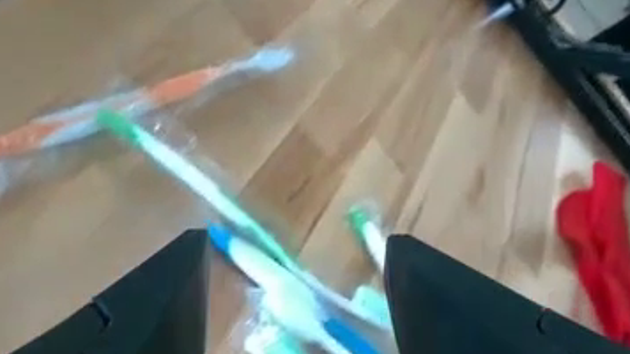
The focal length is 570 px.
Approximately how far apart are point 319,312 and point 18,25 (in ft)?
0.609

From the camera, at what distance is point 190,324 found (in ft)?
0.283

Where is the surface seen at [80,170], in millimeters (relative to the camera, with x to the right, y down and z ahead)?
(-95, -2, 222)

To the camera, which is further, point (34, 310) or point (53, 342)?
point (34, 310)

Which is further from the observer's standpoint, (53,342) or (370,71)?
(370,71)

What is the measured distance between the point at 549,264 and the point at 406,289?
1.378 feet

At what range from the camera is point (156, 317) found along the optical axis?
0.228ft

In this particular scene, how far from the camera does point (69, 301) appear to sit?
0.198 metres

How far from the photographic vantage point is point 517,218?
47.2cm

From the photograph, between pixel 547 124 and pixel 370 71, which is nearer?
pixel 370 71

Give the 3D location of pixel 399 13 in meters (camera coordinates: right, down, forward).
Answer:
(0.067, -0.135, 0.481)

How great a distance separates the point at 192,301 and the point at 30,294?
132 millimetres

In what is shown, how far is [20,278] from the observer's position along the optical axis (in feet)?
0.621

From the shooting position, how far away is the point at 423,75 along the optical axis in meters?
0.466

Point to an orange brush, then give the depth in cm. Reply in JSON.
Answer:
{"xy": [124, 105], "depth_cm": 24.7}

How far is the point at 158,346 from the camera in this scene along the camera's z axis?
0.223 feet

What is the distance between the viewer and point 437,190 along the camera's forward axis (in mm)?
409

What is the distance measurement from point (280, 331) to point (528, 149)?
1.220 feet
